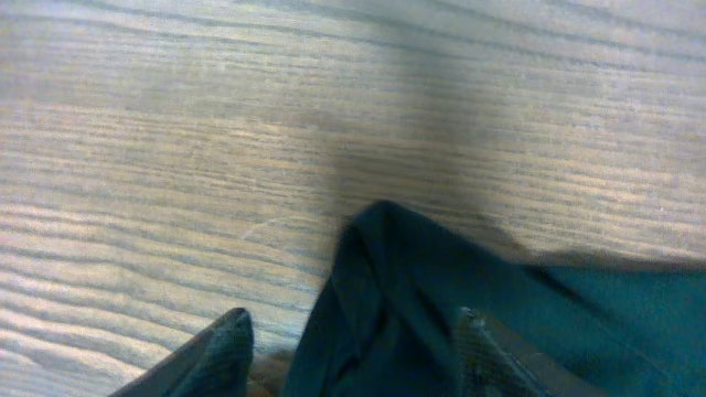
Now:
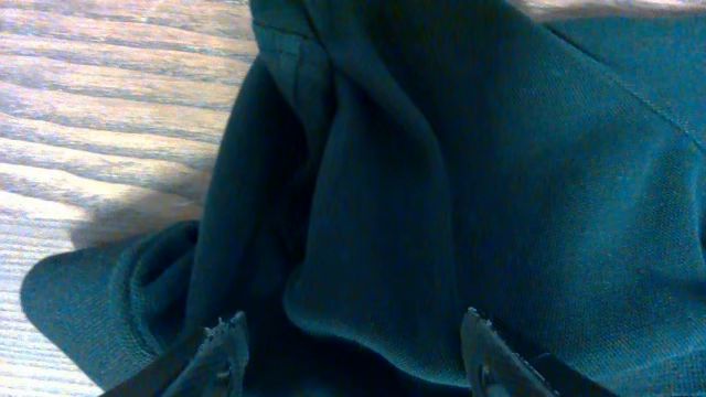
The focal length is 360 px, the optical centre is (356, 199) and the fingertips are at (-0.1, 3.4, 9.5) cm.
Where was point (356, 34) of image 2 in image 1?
[404, 278]
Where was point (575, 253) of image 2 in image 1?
out of view
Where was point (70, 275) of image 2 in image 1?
out of view
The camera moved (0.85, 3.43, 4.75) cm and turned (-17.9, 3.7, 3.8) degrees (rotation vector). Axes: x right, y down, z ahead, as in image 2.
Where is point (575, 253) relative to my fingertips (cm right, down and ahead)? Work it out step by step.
Match in image 1: out of view, so can't triangulate
Depth by eye ≈ 12.9 cm
Right of the camera = (x - centre x) · depth / focal length = (575 - 356) · 12.9 / 360 = 7.8 cm
Down from the camera = (y - centre y) · depth / focal length = (253 - 199) · 12.9 / 360 = 1.9 cm
Offset = (right, down, depth) - fingertips = (7.8, 1.9, 12.9) - (-0.1, 3.4, 9.5) = (7.9, -1.5, 3.4) cm
Would closing now pinch that exact spot? no
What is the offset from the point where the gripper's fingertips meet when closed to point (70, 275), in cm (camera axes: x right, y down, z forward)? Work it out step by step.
Match in image 1: out of view, so can't triangulate
Depth by eye ≈ 11.5 cm
Right of the camera ≈ -9.3 cm
Down from the camera ≈ 2.5 cm
Offset = (right, down, depth) - fingertips = (-9.3, 2.5, 11.5) - (-0.1, 3.4, 9.5) = (-9.2, -0.9, 2.0) cm
Would closing now pinch that exact spot? no
